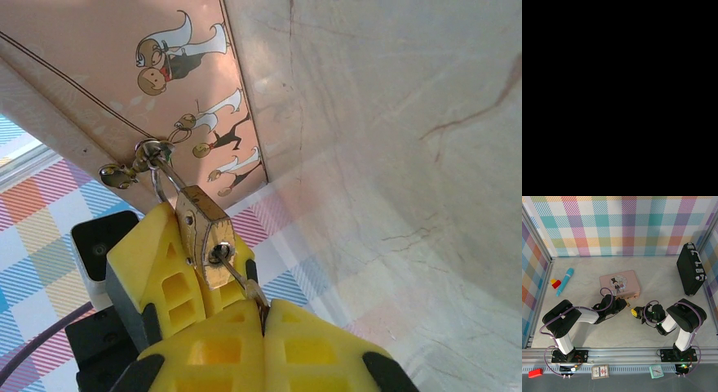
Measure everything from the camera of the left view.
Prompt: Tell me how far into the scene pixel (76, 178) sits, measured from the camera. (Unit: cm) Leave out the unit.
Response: 79.6

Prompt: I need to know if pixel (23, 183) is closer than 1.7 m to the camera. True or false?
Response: True.

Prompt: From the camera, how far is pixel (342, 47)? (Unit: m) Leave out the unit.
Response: 0.067

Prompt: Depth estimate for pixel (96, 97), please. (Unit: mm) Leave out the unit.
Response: 121

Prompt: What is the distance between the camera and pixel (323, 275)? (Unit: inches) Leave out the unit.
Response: 10.7

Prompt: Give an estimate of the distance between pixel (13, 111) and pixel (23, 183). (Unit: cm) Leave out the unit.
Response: 84.6

